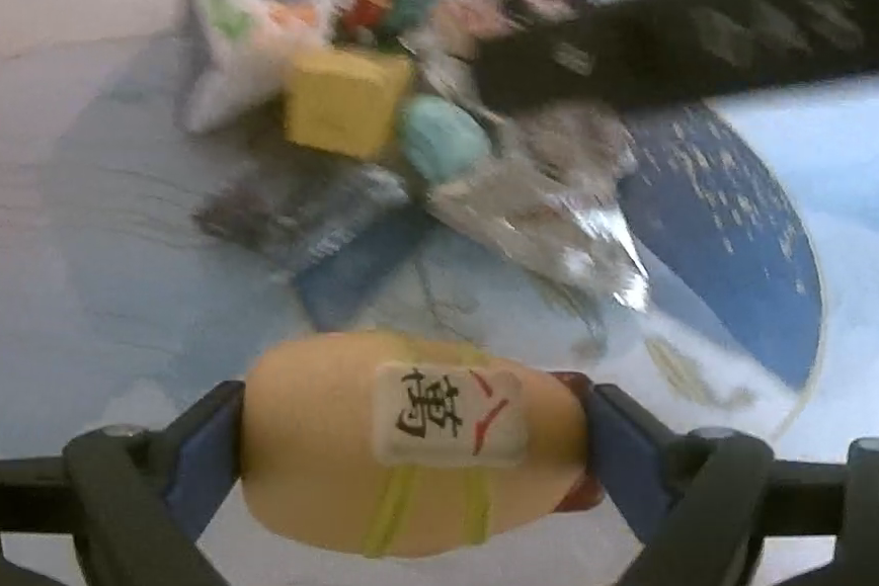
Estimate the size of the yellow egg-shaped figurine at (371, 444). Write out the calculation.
Real size ≈ 6.3 cm
Edges: (241, 444), (586, 444)
Size in the image = 586 − 241 = 345 px
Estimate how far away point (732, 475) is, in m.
0.088
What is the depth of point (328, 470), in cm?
12.5
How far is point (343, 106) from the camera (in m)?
0.256
